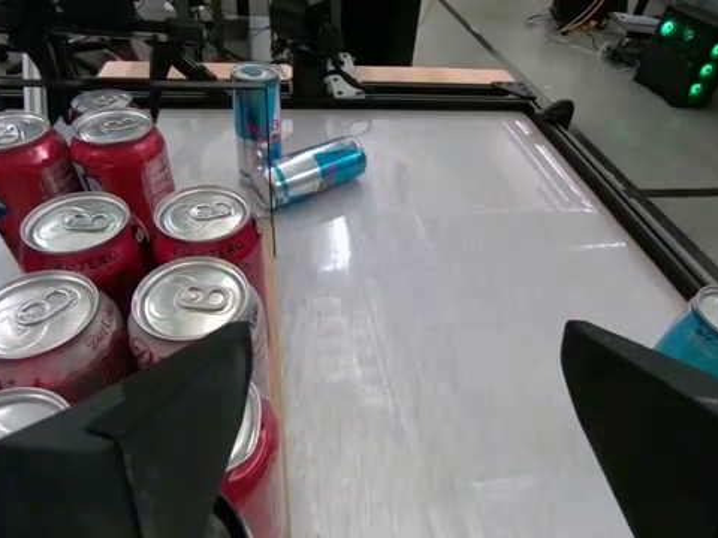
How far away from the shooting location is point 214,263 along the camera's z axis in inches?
9.66

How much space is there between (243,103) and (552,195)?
0.402 m

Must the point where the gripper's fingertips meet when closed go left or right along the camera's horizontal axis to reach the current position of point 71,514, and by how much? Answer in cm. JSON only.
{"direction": "left", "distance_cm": 4.0}

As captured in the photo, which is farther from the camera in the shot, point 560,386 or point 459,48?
point 459,48

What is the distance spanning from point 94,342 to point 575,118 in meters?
3.285

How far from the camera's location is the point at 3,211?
0.342 m

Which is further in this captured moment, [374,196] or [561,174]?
[561,174]

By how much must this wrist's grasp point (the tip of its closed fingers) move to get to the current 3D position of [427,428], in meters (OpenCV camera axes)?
(0.041, 0.104, 0.265)

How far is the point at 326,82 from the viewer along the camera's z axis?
75.2 cm

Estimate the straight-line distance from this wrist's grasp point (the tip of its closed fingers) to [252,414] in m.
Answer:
0.100

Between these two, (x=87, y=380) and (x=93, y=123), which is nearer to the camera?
(x=87, y=380)

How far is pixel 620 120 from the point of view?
304.8 centimetres

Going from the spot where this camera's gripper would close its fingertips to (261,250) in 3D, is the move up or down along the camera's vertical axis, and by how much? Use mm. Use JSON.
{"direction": "up", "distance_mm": 30}

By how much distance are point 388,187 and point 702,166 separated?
110.70 inches

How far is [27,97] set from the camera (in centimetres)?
62.8

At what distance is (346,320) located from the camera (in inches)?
17.67

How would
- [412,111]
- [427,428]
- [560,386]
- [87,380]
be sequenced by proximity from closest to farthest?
[87,380], [427,428], [560,386], [412,111]

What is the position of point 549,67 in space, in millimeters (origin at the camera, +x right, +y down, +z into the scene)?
(1431, -1512, 3635)

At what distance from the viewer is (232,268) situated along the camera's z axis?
245 mm

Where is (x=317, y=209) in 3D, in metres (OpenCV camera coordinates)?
(-0.048, -0.069, 0.568)

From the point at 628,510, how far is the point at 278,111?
52.1 cm

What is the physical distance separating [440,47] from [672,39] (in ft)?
5.229

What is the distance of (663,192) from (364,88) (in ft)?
7.297

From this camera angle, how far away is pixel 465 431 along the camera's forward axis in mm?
375

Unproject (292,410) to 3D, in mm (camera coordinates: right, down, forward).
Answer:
(-52, 109, 378)

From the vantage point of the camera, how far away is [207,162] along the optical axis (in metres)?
0.626

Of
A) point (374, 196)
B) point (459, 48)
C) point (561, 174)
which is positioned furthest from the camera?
point (459, 48)
